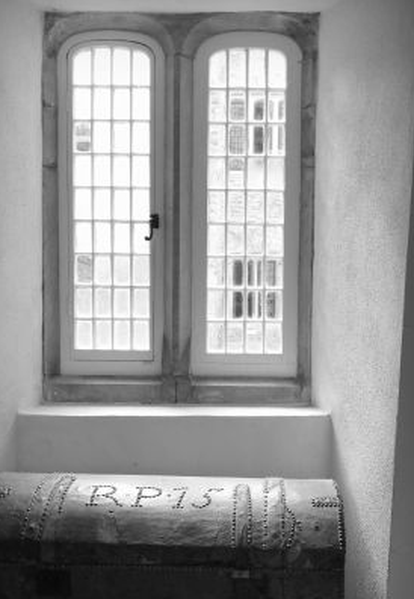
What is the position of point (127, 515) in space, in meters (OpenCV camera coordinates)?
(-0.30, 0.83, 3.60)

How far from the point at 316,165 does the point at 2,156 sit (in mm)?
1553

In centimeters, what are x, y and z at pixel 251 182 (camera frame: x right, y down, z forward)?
(23, -59, 487)

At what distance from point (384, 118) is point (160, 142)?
4.20 feet

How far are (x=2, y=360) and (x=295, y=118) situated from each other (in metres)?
1.89

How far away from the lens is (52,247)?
4891 millimetres

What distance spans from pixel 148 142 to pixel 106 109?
270mm

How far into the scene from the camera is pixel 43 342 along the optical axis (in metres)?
4.90

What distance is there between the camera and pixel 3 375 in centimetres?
442

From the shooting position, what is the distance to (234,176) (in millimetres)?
4866

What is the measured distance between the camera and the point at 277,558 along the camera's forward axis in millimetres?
3499

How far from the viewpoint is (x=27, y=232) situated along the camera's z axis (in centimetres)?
467

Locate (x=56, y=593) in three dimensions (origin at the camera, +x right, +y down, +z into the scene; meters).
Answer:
(-0.57, 1.11, 3.53)

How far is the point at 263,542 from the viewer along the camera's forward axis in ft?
11.6

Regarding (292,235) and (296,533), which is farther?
(292,235)

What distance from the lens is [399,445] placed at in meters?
3.85

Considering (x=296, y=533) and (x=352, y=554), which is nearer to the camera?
(x=296, y=533)

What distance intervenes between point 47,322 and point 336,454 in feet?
5.31

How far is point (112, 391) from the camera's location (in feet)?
16.0

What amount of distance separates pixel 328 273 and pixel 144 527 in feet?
5.54
